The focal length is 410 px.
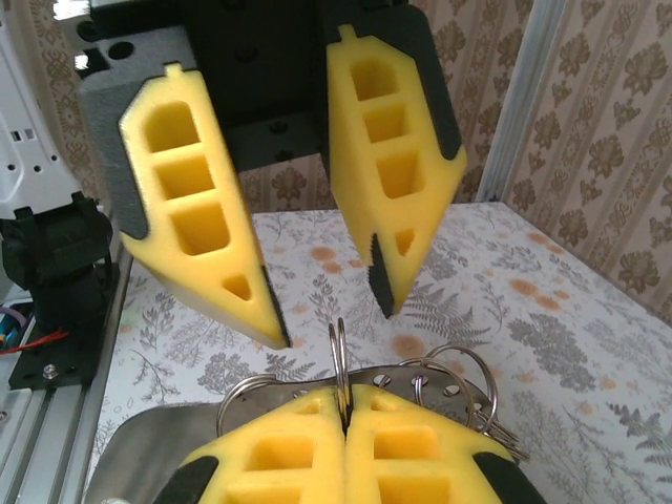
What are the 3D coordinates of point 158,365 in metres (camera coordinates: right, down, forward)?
(-0.188, 0.119, 0.424)

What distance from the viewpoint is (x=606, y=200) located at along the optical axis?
685 mm

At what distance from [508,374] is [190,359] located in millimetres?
351

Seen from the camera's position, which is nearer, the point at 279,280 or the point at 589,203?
the point at 279,280

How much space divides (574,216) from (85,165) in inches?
33.85

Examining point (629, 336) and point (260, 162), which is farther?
point (629, 336)

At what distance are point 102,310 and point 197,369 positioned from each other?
14.1cm

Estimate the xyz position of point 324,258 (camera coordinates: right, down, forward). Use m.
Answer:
(-0.021, 0.011, 0.625)

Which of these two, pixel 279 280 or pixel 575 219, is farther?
pixel 575 219

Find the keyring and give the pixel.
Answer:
(339, 348)

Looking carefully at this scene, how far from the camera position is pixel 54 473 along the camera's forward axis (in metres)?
0.325

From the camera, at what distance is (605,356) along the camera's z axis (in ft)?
1.633

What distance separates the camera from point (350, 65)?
9.8 centimetres

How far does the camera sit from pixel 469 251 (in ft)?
2.248

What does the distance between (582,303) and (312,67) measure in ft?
1.968

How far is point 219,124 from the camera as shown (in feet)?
0.440

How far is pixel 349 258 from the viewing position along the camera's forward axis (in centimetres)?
63.2

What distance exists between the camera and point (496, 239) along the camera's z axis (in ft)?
2.386
